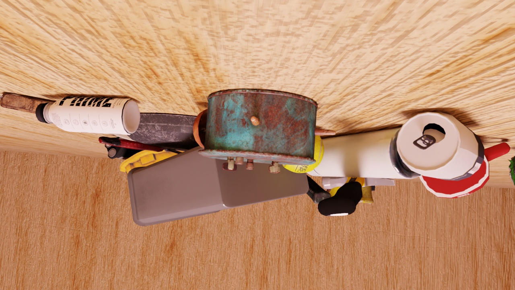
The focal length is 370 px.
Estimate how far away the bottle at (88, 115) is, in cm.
42.2
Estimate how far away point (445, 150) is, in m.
0.358
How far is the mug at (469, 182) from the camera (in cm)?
52.4
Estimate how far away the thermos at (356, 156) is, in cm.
55.5
